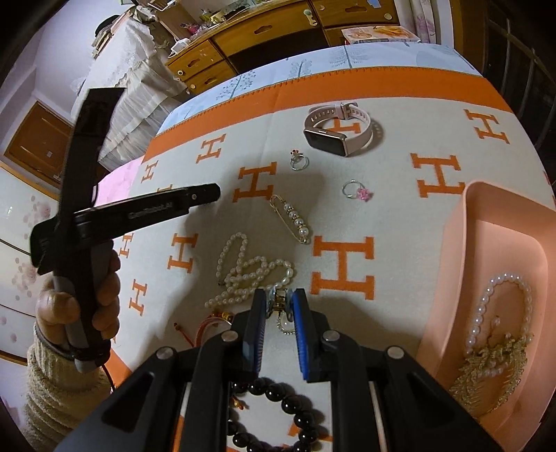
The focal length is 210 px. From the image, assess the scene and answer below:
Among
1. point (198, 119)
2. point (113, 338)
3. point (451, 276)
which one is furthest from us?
point (198, 119)

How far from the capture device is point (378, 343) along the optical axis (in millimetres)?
119

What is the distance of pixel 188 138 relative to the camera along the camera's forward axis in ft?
1.031

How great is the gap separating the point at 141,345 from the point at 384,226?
12.22 inches

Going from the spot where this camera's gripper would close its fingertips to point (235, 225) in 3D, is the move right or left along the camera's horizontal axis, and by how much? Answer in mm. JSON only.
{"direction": "left", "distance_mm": 43}

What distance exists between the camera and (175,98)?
0.998 m

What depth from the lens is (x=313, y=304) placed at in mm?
147

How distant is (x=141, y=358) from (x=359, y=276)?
0.933ft

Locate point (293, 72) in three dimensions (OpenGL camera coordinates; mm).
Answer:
(23, 267, -264)

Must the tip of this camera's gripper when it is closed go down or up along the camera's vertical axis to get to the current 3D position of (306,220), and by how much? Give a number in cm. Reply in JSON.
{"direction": "up", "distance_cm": 5.2}

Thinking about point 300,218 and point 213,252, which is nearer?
point 300,218

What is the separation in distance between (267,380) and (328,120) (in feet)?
0.823

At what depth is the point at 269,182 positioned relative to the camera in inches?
7.90

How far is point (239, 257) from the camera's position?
0.184m

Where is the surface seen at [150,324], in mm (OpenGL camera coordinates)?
(-160, -107, -215)

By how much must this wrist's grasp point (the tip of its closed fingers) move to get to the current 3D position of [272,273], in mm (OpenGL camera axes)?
(-6, 10, -40)

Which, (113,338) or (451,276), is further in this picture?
(113,338)

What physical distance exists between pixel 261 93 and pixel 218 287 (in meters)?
0.281

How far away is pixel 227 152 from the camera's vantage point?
248 millimetres

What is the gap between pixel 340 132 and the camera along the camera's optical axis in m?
0.186

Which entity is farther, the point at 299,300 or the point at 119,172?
the point at 119,172

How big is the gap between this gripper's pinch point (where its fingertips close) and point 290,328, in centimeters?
3.5

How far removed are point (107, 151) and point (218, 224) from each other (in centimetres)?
210.5

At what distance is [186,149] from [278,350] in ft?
1.039

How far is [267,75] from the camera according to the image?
11.50 inches

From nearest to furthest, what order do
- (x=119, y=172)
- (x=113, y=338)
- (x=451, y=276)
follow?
(x=451, y=276) → (x=113, y=338) → (x=119, y=172)

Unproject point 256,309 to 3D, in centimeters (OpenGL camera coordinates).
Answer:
(-1.1, -3.3, -9.7)
